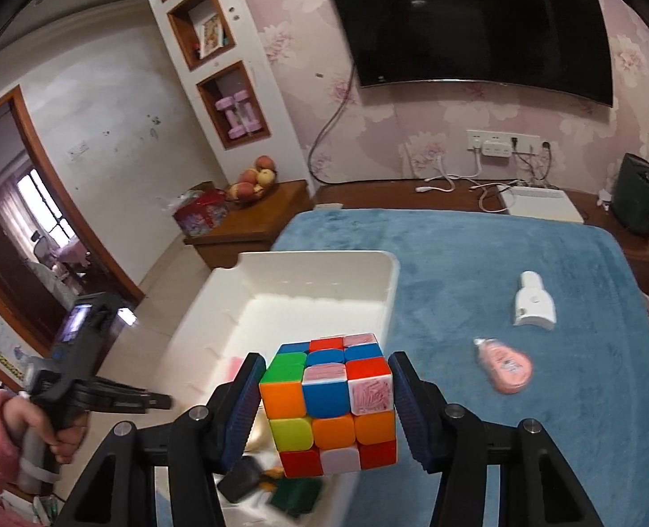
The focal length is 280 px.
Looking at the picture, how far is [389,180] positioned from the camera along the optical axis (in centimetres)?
122.7

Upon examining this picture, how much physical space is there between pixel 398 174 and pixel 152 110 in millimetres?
2121

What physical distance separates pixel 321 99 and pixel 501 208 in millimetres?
850

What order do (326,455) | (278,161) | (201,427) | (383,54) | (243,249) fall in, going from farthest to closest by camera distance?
(278,161) > (243,249) > (383,54) > (326,455) > (201,427)

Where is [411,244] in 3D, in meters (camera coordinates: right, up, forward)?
(0.139, 0.032, 0.423)

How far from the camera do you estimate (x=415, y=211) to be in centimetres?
48.4

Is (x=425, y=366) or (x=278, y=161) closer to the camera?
(x=425, y=366)

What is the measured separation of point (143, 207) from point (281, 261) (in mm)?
2143

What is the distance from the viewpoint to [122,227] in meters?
1.73

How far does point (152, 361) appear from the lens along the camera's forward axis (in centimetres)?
130.7

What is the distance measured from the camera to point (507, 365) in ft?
0.74

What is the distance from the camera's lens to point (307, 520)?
6.84 inches

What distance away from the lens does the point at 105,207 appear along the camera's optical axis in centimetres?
156.2

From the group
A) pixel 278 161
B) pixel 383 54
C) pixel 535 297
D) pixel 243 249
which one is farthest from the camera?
pixel 278 161

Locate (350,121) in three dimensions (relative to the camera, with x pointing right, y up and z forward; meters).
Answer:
(0.111, 0.621, 1.082)

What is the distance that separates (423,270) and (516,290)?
13.8 centimetres

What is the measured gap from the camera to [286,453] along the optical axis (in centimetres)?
8.7

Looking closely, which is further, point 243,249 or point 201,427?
point 243,249

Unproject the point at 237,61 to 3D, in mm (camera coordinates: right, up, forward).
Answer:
(-361, 858, 883)

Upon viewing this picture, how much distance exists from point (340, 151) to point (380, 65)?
1.524 feet

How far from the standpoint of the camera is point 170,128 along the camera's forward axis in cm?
197.9

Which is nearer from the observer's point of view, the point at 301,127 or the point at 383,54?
the point at 383,54

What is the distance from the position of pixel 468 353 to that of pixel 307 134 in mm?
1187
